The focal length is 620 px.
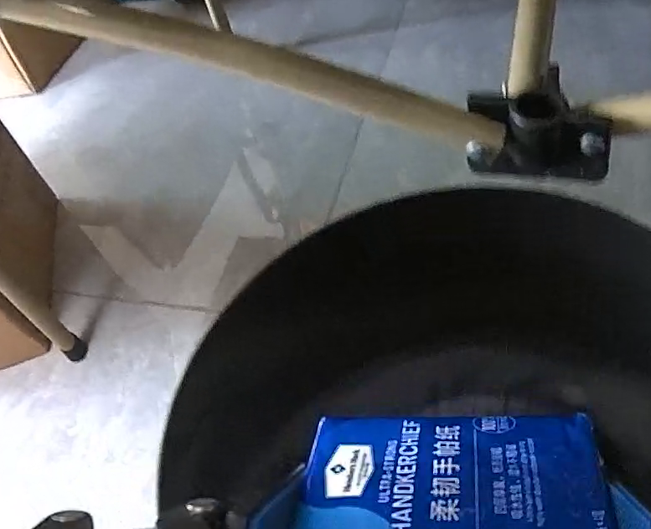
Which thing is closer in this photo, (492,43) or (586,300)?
(586,300)

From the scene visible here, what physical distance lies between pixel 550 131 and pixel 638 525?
5.29 inches

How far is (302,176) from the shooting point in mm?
648

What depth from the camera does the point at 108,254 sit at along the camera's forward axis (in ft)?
2.14

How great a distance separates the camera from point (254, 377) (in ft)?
0.81

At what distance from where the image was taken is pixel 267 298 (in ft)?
0.79

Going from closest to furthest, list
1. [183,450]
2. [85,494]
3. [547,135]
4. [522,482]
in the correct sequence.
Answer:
[522,482]
[547,135]
[183,450]
[85,494]

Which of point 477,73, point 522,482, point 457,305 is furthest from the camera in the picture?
point 477,73

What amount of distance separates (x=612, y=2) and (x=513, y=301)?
0.66m

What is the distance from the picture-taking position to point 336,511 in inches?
4.75

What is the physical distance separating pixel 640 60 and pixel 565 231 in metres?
0.55

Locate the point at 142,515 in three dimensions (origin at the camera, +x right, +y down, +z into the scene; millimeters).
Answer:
(-162, 203, 481)

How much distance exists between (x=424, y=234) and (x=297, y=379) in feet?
0.28

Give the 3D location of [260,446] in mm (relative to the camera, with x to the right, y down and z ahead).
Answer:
(-29, 76, 257)

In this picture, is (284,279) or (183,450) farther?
(284,279)

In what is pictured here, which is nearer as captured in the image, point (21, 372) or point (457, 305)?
point (457, 305)

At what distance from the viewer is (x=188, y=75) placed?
0.80 m

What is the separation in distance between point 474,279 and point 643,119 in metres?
0.11

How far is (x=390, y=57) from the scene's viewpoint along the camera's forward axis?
0.73 metres

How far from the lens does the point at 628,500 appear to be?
0.10 meters

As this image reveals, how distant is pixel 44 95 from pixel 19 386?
0.50 metres

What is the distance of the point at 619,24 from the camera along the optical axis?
70.0 centimetres

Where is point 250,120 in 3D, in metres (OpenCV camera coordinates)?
(-0.092, -0.169, 0.720)
